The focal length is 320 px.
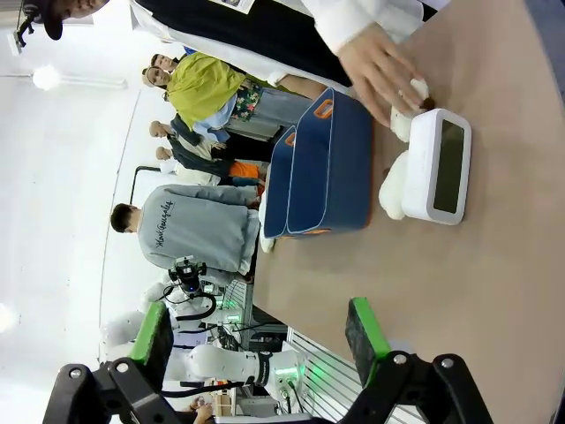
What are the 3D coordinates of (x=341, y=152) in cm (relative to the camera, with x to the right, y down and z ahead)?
(10.2, -11.6, 54.9)

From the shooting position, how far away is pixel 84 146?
4438mm

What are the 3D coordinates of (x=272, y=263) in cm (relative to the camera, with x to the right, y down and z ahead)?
(-3.9, 16.0, 111.4)

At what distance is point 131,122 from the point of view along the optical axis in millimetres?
4785

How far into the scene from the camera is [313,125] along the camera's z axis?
732mm

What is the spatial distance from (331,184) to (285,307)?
1.666 ft

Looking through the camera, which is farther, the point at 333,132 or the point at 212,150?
the point at 212,150

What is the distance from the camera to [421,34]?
46.8 centimetres

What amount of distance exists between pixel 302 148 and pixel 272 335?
6.137 feet

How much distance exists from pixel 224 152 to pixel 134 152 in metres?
2.552

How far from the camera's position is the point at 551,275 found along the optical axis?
0.231 meters

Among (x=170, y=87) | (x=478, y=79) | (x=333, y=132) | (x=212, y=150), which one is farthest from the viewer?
(x=212, y=150)

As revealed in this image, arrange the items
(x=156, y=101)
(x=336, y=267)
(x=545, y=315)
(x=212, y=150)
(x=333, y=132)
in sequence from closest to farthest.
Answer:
(x=545, y=315), (x=333, y=132), (x=336, y=267), (x=212, y=150), (x=156, y=101)

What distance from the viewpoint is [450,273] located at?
1.207 ft

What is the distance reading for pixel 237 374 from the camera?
100.1cm

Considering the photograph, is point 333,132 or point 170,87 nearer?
point 333,132

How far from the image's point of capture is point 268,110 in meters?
2.266

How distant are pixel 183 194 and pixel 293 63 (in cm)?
117.7

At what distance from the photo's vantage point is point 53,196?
4.190 m

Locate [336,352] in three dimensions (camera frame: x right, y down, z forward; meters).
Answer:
(0.108, 0.270, 0.602)

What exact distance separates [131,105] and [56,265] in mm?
2916

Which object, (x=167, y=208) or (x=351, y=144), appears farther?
(x=167, y=208)

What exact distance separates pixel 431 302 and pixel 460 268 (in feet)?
0.218
